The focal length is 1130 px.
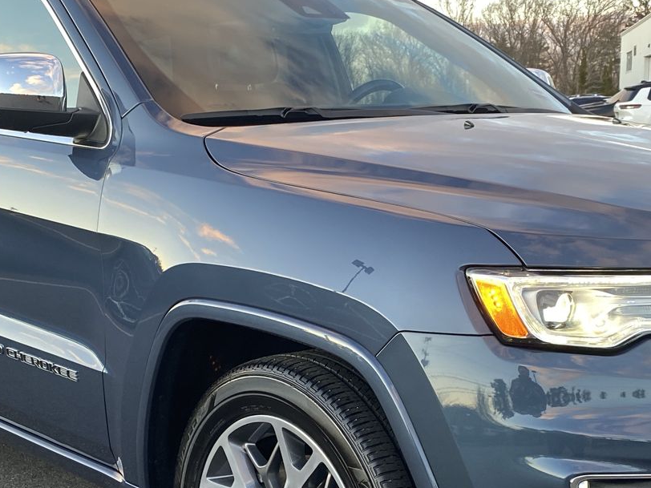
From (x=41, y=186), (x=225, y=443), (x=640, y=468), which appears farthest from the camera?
(x=41, y=186)

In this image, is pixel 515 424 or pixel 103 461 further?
pixel 103 461

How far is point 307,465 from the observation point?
243 centimetres

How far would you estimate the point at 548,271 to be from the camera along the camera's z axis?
2.08 metres

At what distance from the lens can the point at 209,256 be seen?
2552 millimetres

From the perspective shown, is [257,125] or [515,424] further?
[257,125]

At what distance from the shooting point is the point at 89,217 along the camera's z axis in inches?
115

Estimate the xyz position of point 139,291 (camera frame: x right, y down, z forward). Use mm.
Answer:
(-450, 117, 2742)

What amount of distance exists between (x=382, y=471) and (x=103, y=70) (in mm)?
1429

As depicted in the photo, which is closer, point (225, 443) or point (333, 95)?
point (225, 443)

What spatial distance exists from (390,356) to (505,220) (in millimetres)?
339

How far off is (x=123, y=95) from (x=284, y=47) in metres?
0.64

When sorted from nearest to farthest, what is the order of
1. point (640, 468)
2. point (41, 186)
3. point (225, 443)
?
point (640, 468)
point (225, 443)
point (41, 186)

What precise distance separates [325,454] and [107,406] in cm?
81

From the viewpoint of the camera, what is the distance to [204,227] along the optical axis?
8.49 feet

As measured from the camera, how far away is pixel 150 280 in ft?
8.89

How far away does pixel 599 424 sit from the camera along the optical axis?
1.96 metres

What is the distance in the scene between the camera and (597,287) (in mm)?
2068

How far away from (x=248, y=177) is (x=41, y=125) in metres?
0.72

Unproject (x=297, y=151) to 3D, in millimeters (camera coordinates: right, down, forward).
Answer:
(-65, -213, 2645)

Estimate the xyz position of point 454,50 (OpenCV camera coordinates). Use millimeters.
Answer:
(449, -670, 3989)

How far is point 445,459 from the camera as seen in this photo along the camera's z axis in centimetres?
208

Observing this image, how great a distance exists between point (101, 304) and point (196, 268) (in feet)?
1.35
